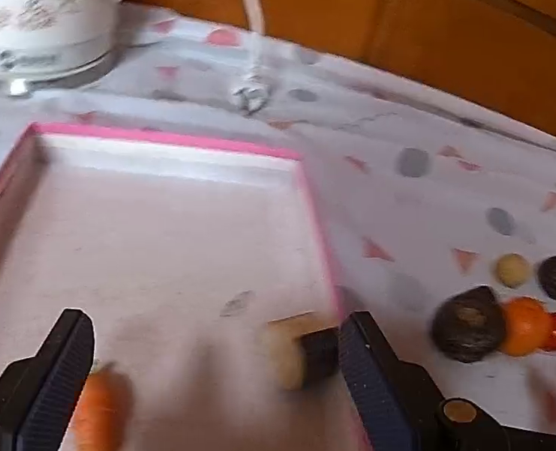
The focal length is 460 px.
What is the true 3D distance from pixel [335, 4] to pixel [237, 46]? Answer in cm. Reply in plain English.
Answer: Taking depth into account, pixel [335, 4] and pixel [237, 46] are 12.0 cm apart.
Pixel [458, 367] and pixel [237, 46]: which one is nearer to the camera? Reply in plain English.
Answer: Of pixel [458, 367] and pixel [237, 46], the one in front from the camera's view is pixel [458, 367].
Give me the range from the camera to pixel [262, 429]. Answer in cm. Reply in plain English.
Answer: Pixel [262, 429] sits 19.0 cm from the camera.
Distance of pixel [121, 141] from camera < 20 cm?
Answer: no
